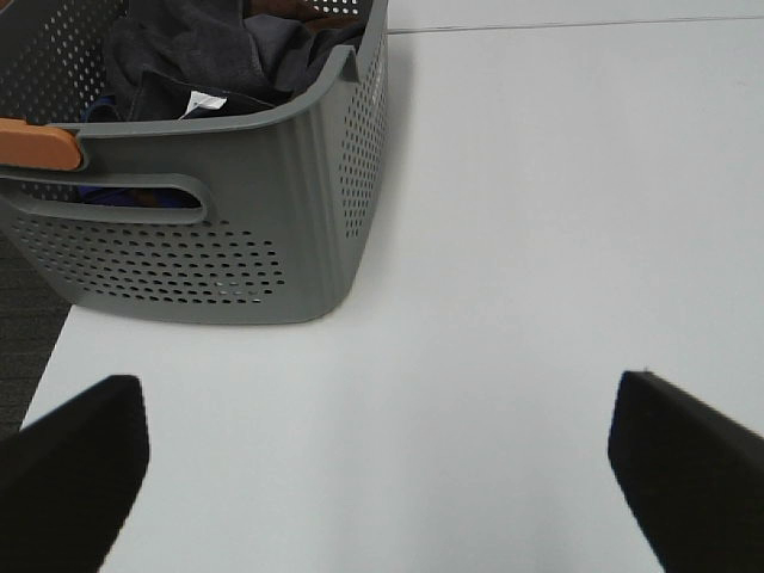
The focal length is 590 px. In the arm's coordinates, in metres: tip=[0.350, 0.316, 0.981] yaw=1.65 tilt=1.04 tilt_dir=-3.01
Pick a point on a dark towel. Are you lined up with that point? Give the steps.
Dark towel: pixel (226, 61)
Going straight down, the gripper lands: below the image
Error right in the image ≈ -0.122 m
Error up in the image ≈ 0.339 m
Image right, in the arm's axes = (cos(yaw), sin(yaw)) = (cos(1.65), sin(1.65)) = (-0.079, 0.997)
Image up, in the arm's axes = (-sin(yaw), cos(yaw)) = (-0.997, -0.079)
Move = error right × image right + error up × image up = -0.122 × (-0.079, 0.997) + 0.339 × (-0.997, -0.079) = (-0.328, -0.148) m
Target = tip + move = (0.350, 0.316) + (-0.328, -0.148) = (0.022, 0.168) m
Distance to move = √((-0.328)² + (-0.148)²) = 0.360 m
Lined up (within 0.02 m)? 0.360 ≥ 0.02, so no
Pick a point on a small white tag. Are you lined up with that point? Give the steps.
Small white tag: pixel (207, 103)
Going straight down, the gripper lands: below the image
Error right in the image ≈ -0.127 m
Error up in the image ≈ 0.291 m
Image right, in the arm's axes = (cos(yaw), sin(yaw)) = (cos(1.65), sin(1.65)) = (-0.079, 0.997)
Image up, in the arm's axes = (-sin(yaw), cos(yaw)) = (-0.997, -0.079)
Move = error right × image right + error up × image up = -0.127 × (-0.079, 0.997) + 0.291 × (-0.997, -0.079) = (-0.280, -0.150) m
Target = tip + move = (0.350, 0.316) + (-0.280, -0.150) = (0.070, 0.166) m
Distance to move = √((-0.280)² + (-0.150)²) = 0.318 m
Lined up (within 0.02 m)? 0.318 ≥ 0.02, so no
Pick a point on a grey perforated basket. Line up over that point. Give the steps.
Grey perforated basket: pixel (239, 226)
Going straight down, the gripper lands: below the image
Error right in the image ≈ -0.088 m
Error up in the image ≈ 0.177 m
Image right, in the arm's axes = (cos(yaw), sin(yaw)) = (cos(1.65), sin(1.65)) = (-0.079, 0.997)
Image up, in the arm's axes = (-sin(yaw), cos(yaw)) = (-0.997, -0.079)
Move = error right × image right + error up × image up = -0.088 × (-0.079, 0.997) + 0.177 × (-0.997, -0.079) = (-0.170, -0.102) m
Target = tip + move = (0.350, 0.316) + (-0.170, -0.102) = (0.180, 0.214) m
Distance to move = √((-0.170)² + (-0.102)²) = 0.198 m
Lined up before moving (within 0.02 m)? 0.198 ≥ 0.02, so no
